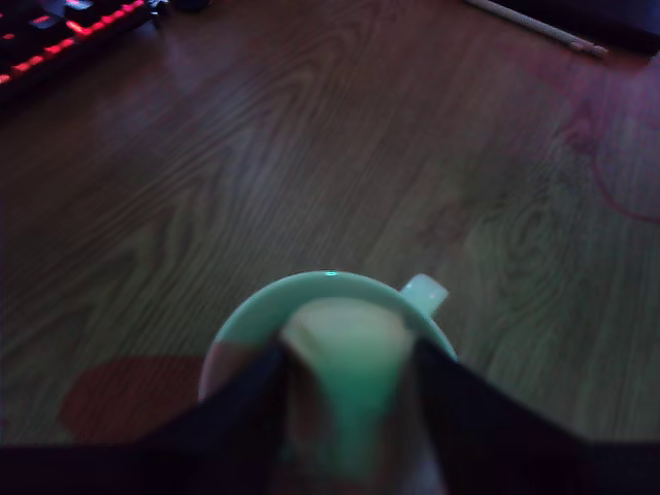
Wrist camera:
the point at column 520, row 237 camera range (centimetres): 28
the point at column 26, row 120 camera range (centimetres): 29
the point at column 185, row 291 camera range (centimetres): 24
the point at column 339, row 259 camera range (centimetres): 26
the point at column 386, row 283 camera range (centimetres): 26
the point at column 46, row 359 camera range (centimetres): 21
